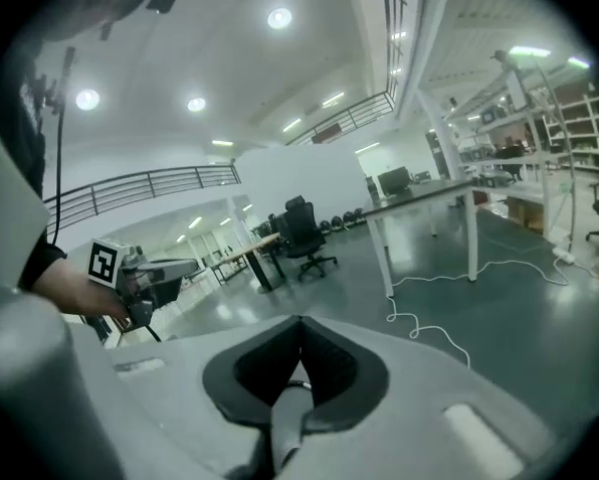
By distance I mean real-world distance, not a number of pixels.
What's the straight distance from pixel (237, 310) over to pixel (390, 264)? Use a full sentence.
Going straight from pixel (237, 310) to pixel (390, 264) covers 2.20 meters.
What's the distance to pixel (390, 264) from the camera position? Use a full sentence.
In this image, the depth of pixel (390, 264) is roughly 1.59 meters.
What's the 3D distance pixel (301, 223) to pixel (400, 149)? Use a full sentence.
The Euclidean distance from pixel (301, 223) to pixel (400, 149) measures 5.51 meters.
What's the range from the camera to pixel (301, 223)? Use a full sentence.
The camera sees pixel (301, 223) at a depth of 2.34 meters.
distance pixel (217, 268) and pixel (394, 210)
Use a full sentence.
Between pixel (217, 268) and pixel (394, 210), the distance is 4.61 meters.
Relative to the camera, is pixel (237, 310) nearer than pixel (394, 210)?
No
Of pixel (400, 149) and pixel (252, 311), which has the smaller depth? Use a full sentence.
Of pixel (400, 149) and pixel (252, 311), the lower depth value goes to pixel (252, 311).
